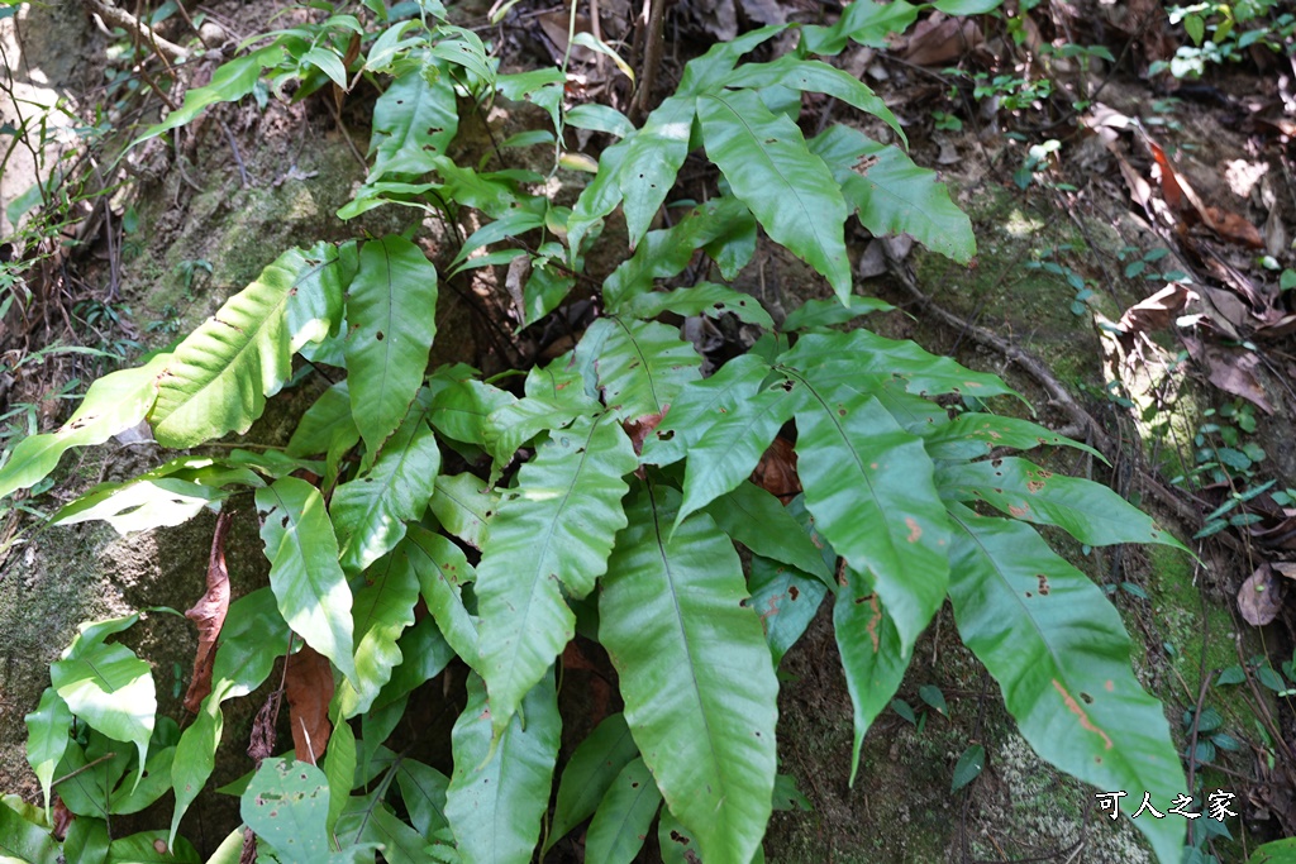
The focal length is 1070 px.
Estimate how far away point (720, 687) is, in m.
0.70
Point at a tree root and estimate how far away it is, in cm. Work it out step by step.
Location: (1057, 399)
Opposite edges: (887, 259), (1240, 549)
Span in the image = sqrt((1240 - 887)^2 + (549 - 259)^2) = 457 px
Physical span: about 43.1 cm
Depth = focal length * physical span / span in the image = 1070 * 43.1 / 457 = 100.9 cm
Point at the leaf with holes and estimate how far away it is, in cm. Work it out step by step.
Location: (547, 554)
Opposite edges: (495, 728), (604, 415)
Span in the image = sqrt((604 - 495)^2 + (728 - 415)^2) = 331 px
Physical span: about 22.4 cm
Depth = focal length * physical span / span in the image = 1070 * 22.4 / 331 = 72.4 cm
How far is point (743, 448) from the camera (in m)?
0.70
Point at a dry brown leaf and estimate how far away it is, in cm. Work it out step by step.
Location: (210, 616)
Opposite edges: (195, 712), (225, 510)
Span in the image = sqrt((225 - 195)^2 + (712 - 510)^2) = 204 px
Physical span: about 16.0 cm
Depth = focal length * physical span / span in the image = 1070 * 16.0 / 204 = 83.9 cm
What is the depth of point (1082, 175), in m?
1.18
